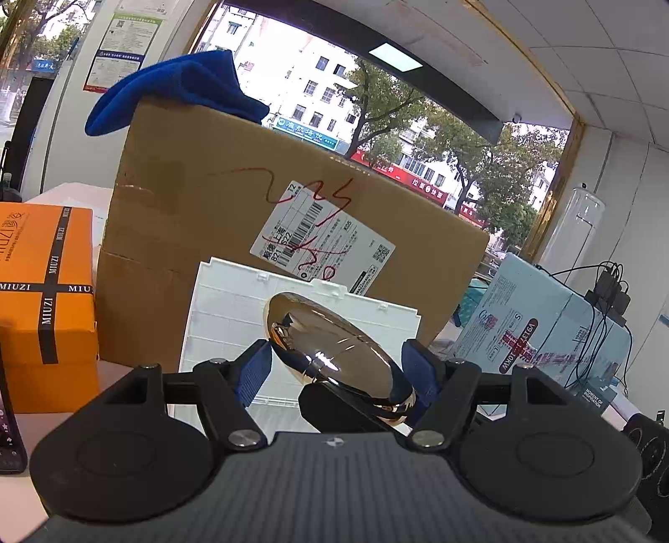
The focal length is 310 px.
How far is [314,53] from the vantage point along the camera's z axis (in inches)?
124.10

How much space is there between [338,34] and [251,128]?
12.223ft

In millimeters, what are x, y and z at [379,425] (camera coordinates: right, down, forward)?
(17, 61, 115)

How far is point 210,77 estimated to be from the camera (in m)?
0.202

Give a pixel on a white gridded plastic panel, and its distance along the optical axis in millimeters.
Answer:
[234,317], 222 millimeters

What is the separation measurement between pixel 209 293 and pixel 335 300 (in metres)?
0.103

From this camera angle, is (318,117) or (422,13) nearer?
(422,13)

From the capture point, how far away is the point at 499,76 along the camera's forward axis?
253.3 centimetres

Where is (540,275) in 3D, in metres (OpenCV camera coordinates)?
(0.376, 0.005, 0.488)

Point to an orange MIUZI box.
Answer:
(45,292)

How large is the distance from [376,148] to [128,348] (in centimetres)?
408.7

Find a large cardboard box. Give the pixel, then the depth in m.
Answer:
(200,233), 0.255 m

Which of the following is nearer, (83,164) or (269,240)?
(269,240)

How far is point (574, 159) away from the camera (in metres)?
2.352

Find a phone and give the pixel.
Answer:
[6,417]

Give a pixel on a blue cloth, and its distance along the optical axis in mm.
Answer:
[180, 92], 187 mm

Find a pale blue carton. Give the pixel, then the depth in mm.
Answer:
(543, 329), 460 mm

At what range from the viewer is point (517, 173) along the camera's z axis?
3.465 meters

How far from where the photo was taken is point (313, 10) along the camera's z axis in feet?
8.657

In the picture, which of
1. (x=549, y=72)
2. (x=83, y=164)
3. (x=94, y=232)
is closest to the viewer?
(x=94, y=232)

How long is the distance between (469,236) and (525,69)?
304.6 centimetres

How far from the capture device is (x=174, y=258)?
0.256 m

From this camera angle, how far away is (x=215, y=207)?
0.823ft
